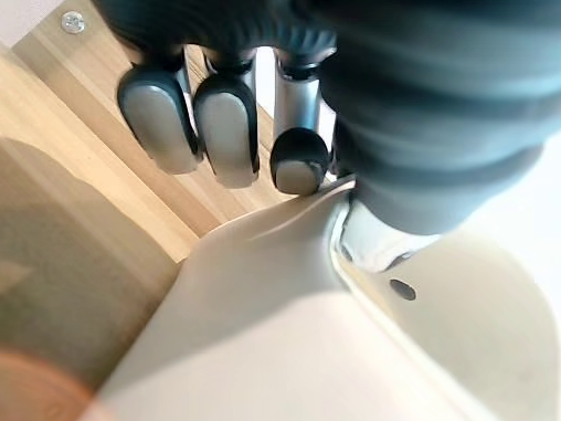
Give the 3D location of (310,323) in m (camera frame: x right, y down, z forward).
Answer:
(0.006, 0.024, 0.071)

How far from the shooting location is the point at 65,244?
0.072 meters

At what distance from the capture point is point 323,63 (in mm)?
61

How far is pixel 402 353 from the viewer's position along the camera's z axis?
0.213ft

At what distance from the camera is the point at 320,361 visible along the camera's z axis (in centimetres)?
6.5

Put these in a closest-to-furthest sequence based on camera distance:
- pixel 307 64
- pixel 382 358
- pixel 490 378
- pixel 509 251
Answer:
pixel 382 358 < pixel 307 64 < pixel 490 378 < pixel 509 251

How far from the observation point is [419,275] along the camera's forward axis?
13.0cm

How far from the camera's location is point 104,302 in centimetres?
6.2

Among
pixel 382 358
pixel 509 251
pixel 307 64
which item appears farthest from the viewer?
pixel 509 251

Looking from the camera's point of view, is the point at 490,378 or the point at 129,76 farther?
the point at 490,378

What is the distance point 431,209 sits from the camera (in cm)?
7.1

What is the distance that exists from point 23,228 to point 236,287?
0.047 meters

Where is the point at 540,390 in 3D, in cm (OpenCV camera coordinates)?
(8.4, 5.8, 11.3)

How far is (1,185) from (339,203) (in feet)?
0.258

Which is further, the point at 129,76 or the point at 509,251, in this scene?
the point at 509,251

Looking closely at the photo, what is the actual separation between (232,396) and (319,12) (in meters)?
0.070

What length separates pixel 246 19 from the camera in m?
0.065

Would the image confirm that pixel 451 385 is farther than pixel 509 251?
No

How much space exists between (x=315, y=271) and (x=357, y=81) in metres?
0.043

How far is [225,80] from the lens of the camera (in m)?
0.085

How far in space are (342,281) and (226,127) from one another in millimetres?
52

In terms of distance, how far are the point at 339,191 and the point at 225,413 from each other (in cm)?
5.9

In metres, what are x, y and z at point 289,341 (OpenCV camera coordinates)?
(0.002, 0.027, 0.069)
